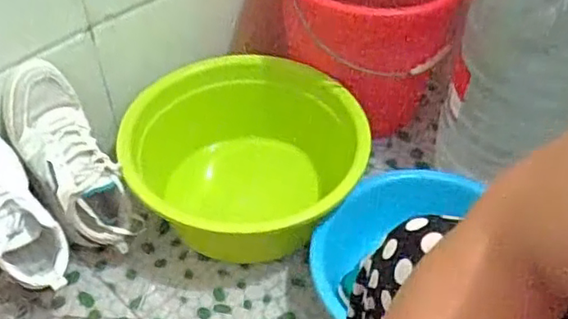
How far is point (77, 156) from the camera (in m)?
0.87
